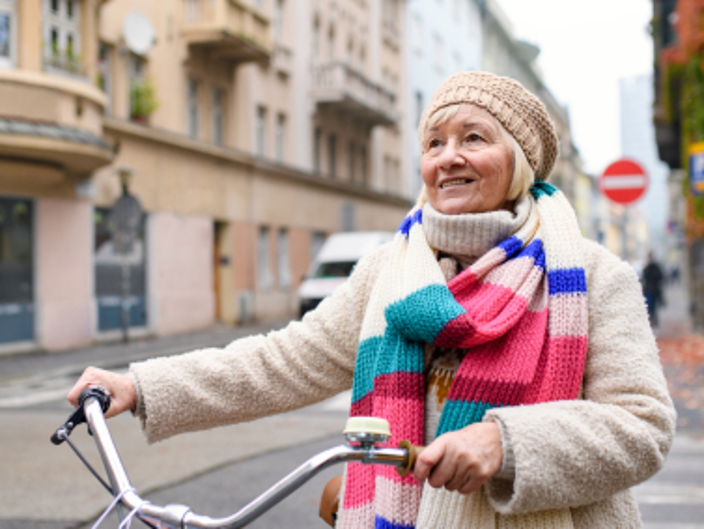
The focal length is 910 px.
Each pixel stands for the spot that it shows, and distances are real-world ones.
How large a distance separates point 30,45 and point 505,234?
649 inches

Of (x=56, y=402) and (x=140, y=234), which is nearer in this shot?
(x=56, y=402)

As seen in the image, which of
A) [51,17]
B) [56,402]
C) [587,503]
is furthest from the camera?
[51,17]

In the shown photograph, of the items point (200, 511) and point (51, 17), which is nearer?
point (200, 511)

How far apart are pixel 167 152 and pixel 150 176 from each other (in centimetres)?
100

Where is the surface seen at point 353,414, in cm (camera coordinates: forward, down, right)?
(198, 33, 0)

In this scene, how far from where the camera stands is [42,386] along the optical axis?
12.9m

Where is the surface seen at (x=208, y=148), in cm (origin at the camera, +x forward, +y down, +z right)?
(2437, -311, -386)

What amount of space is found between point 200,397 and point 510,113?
3.12 ft

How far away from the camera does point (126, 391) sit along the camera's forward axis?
2044 mm

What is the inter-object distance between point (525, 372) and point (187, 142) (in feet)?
72.7

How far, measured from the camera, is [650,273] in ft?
74.1

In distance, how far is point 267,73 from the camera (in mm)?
28943

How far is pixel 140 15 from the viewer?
20.9 m

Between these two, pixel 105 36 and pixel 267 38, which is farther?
pixel 267 38

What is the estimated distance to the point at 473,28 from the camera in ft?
196

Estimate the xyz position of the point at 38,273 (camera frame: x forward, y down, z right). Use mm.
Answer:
(17972, 183, -6203)

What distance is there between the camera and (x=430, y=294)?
1.77m

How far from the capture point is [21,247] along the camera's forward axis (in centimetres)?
1775

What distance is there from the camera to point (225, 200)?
2594cm

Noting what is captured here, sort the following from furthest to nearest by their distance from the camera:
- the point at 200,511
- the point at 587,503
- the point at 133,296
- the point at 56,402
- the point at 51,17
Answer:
the point at 133,296, the point at 51,17, the point at 56,402, the point at 200,511, the point at 587,503

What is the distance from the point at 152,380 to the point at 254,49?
79.0ft

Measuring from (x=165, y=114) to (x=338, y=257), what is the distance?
18.9 ft
